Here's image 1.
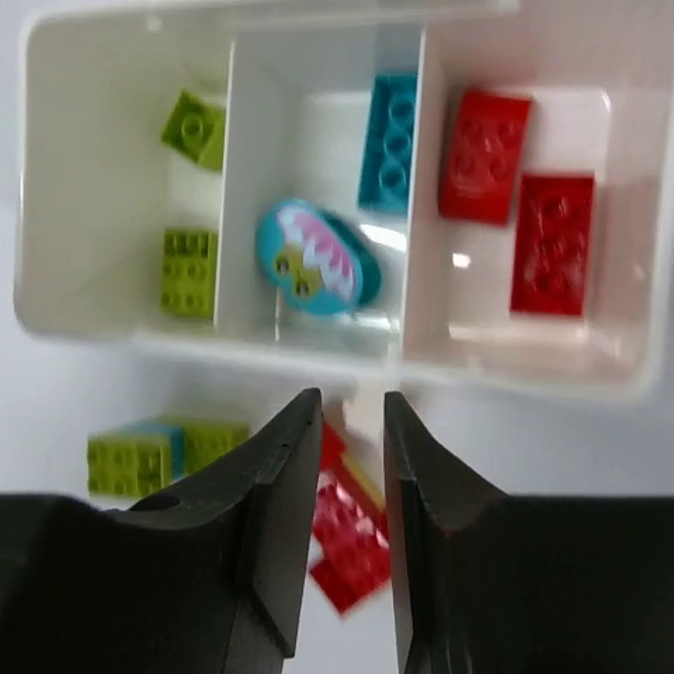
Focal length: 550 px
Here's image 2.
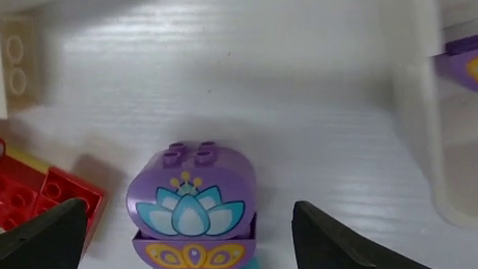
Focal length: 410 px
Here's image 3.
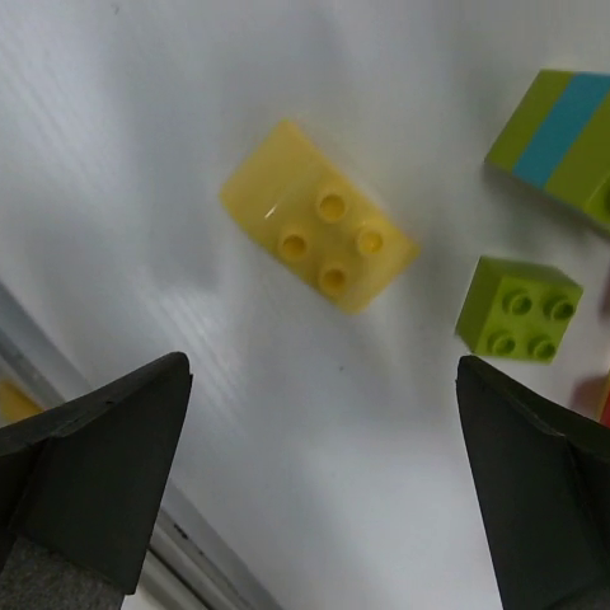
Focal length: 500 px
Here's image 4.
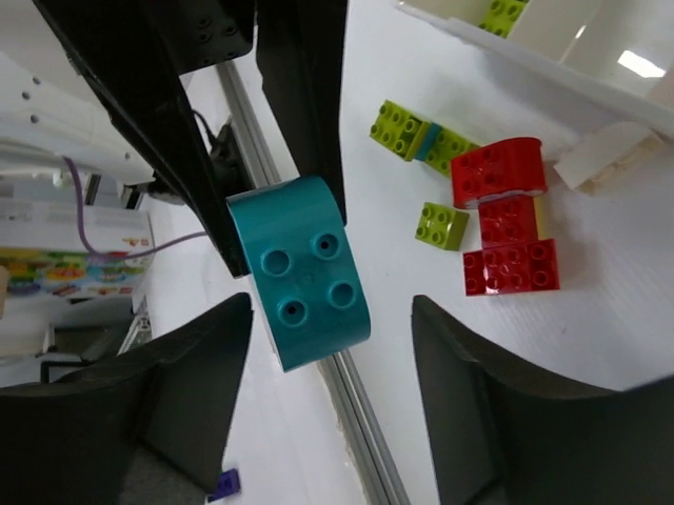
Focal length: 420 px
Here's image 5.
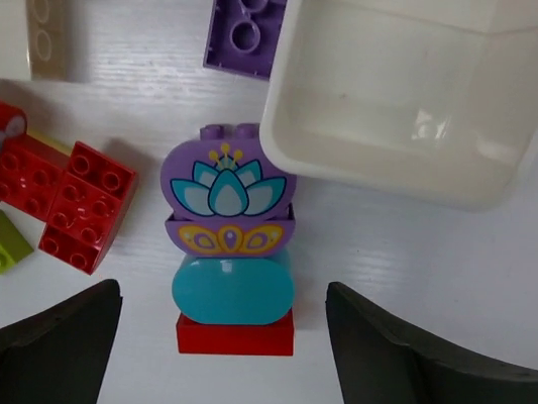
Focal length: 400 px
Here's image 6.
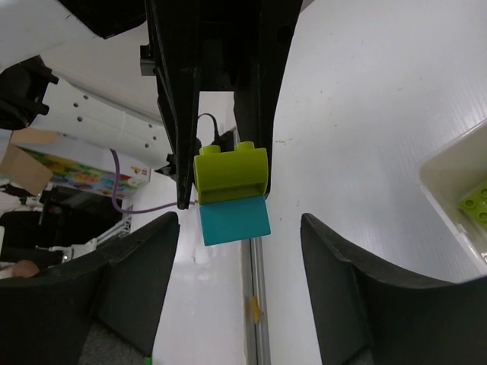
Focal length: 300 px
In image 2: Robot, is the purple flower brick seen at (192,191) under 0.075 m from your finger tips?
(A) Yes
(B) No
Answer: (A)
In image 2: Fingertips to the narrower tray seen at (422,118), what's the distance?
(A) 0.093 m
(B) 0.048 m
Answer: (A)
